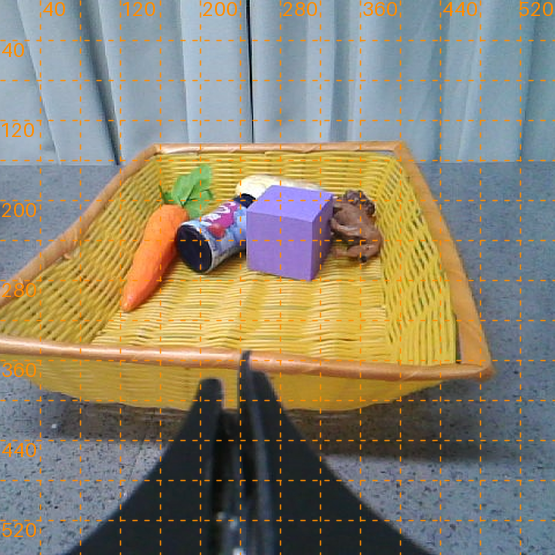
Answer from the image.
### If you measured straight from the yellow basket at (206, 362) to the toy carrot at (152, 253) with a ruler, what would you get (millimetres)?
~214 millimeters

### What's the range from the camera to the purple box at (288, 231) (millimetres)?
~473 millimeters

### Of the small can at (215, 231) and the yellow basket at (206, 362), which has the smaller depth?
the yellow basket

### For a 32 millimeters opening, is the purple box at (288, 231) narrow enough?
no

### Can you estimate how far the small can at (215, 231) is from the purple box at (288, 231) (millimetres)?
~65 millimeters

